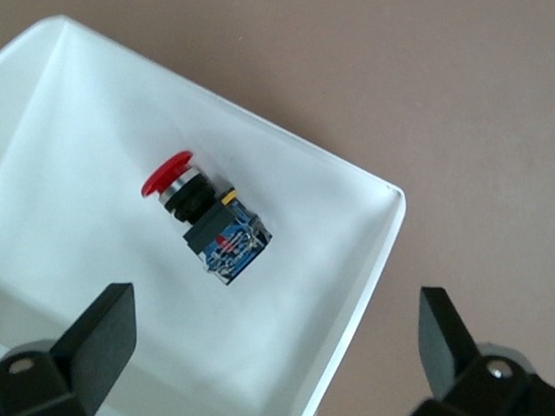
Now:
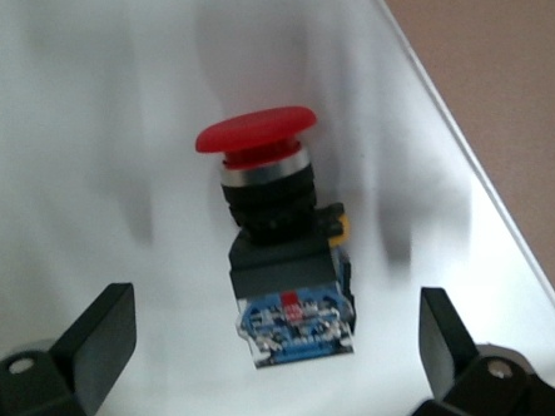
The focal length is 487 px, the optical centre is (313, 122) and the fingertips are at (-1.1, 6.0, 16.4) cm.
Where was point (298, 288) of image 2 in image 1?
[221, 231]
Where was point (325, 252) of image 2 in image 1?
[222, 207]
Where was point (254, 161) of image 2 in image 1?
[168, 184]
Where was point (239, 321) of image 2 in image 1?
[206, 266]
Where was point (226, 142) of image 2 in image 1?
[153, 185]
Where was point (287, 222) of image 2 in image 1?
[198, 204]
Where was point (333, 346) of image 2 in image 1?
[254, 251]
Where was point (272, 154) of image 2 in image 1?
[175, 177]
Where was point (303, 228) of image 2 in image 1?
[210, 203]
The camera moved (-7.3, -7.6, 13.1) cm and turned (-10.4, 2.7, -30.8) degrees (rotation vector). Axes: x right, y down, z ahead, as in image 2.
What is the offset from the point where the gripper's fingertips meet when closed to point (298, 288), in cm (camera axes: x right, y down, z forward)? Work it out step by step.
In image 1: (221, 231)
Lens distortion: small
With the camera's turn undone = (221, 231) rotated by (10.4, -2.7, 30.8) degrees = (180, 78)
Parallax in y = 78 - 288 = -210 px
Pixels from centre = 78 - 122 = -44 px
Depth = (focal length * move down - pixels from centre * move ahead) / parallax = (487 * (-7.6) - (-44) * 13.1) / (-210) = (-3701.2 - (-576.4)) / (-210) = -3124.8 / (-210) = 14.9 cm
Right of the camera = (x - centre x) * depth / focal length = (298 - 313) * 14.9 / 487 = -0.5 cm
Down from the camera = (y - centre y) * depth / focal length = (288 - 122) * 14.9 / 487 = 5.1 cm
From the fingertips = (right, down, depth) - fingertips = (-0.5, 5.1, 14.9) - (-1.1, 6.0, 16.4) = (0.6, -0.9, -1.5) cm
Between the fingers? maybe
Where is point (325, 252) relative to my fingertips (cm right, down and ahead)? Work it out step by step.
In image 1: (222, 207)
Lens distortion: small
With the camera's turn undone = (222, 207) rotated by (10.4, -2.7, 30.8) degrees = (192, 58)
Parallax in y = 58 - 252 = -194 px
Pixels from centre = 58 - 122 = -64 px
Depth = (focal length * move down - pixels from centre * move ahead) / parallax = (487 * (-7.6) - (-64) * 13.1) / (-194) = (-3701.2 - (-838.4)) / (-194) = -2862.8 / (-194) = 14.8 cm
Right of the camera = (x - centre x) * depth / focal length = (325 - 313) * 14.8 / 487 = 0.4 cm
Down from the camera = (y - centre y) * depth / focal length = (252 - 122) * 14.8 / 487 = 4.0 cm
From the fingertips = (right, down, depth) - fingertips = (0.4, 4.0, 14.8) - (-1.1, 6.0, 16.4) = (1.5, -2.0, -1.6) cm
Between the fingers? no
